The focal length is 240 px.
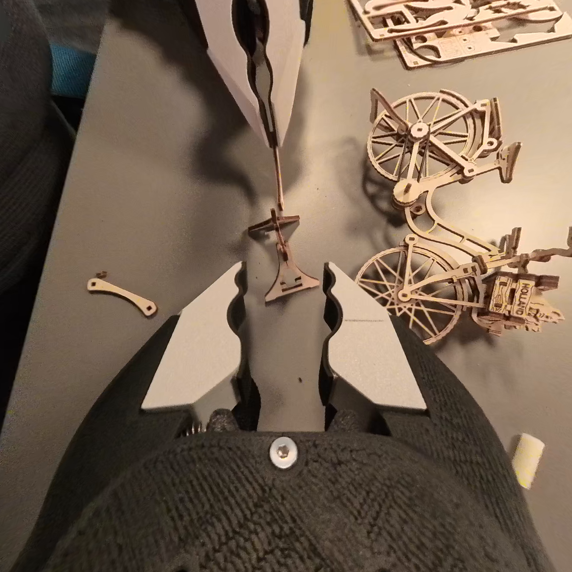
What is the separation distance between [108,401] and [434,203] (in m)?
0.227

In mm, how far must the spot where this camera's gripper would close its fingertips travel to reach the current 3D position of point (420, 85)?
220

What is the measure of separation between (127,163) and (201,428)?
229mm

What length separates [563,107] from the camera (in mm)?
208

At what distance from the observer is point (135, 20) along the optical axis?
9.87 inches

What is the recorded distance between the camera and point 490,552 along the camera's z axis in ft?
0.125

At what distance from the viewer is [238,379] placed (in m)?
0.071

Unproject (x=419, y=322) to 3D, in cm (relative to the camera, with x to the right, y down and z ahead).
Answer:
(8.5, 2.3, 15.4)

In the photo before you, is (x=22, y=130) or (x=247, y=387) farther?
(x=22, y=130)

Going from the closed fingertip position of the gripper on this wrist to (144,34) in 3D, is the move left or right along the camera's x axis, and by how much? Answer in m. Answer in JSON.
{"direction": "left", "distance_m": 0.145}

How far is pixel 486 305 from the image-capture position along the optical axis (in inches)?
5.56

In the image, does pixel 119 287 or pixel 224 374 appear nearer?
pixel 224 374

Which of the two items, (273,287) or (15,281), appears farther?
(15,281)

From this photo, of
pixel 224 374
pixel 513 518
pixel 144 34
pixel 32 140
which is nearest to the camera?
pixel 513 518

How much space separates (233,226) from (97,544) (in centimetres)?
17.4

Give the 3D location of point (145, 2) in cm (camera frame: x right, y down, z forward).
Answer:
(-15.0, -30.5, 25.8)

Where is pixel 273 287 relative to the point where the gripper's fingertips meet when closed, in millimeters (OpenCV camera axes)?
(-9, 15, 13)

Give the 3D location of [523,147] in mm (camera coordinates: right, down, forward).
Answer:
(197, -115, 199)

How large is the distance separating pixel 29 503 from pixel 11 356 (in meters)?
0.154

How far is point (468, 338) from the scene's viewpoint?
161 mm

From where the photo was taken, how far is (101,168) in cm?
20.5

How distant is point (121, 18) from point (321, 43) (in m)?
0.213

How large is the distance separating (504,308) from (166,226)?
228 mm

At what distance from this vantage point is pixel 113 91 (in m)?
0.227

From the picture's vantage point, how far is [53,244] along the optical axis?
18.7 cm

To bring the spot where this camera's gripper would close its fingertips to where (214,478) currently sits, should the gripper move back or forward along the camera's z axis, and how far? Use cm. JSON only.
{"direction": "back", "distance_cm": 10.7}

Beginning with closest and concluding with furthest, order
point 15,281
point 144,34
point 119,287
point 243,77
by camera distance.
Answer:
point 243,77 < point 119,287 < point 15,281 < point 144,34
